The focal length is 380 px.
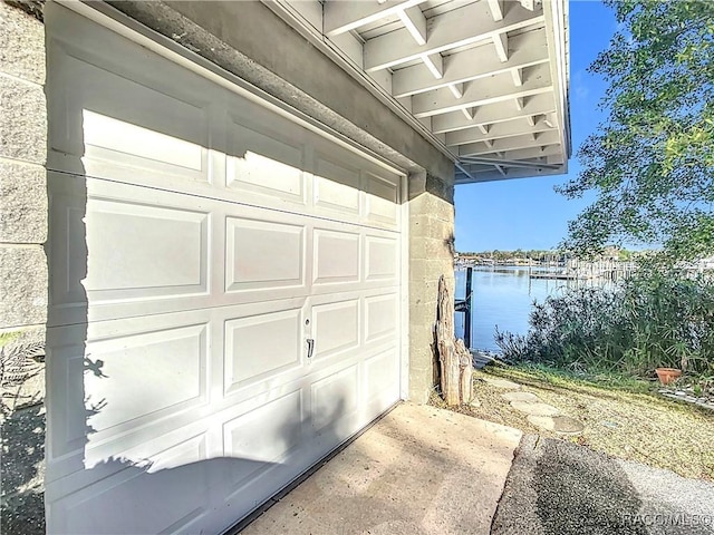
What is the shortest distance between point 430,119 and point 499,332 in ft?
14.4

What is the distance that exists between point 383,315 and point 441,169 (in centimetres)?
173

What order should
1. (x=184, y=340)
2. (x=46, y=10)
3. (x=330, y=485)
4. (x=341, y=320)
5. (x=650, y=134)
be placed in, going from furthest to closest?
(x=650, y=134) > (x=341, y=320) > (x=330, y=485) > (x=184, y=340) > (x=46, y=10)

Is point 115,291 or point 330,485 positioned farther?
point 330,485

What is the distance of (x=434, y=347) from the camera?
3910 millimetres

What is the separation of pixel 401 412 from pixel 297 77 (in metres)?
2.95

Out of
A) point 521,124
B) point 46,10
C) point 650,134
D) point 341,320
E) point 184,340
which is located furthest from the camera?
point 650,134

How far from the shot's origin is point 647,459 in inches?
108

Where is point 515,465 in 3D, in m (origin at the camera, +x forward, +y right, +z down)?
(2.67, 1.12, 1.40)

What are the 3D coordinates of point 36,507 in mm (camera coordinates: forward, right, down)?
(1100, -934, 700)

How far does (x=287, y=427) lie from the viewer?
93.4 inches

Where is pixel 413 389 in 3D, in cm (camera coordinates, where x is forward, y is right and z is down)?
(384, 57, 124)

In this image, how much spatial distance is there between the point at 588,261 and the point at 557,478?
465 centimetres

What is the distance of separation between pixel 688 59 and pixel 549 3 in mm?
3754

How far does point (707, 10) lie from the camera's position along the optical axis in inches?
157

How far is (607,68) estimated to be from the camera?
5.31 metres

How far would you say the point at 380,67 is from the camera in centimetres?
238

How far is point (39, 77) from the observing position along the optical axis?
3.56 feet

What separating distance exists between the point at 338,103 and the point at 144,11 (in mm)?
1178

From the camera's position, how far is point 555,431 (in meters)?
3.20

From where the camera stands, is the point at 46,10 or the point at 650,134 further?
the point at 650,134

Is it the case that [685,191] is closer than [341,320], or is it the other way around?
[341,320]

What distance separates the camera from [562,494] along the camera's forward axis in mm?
2316
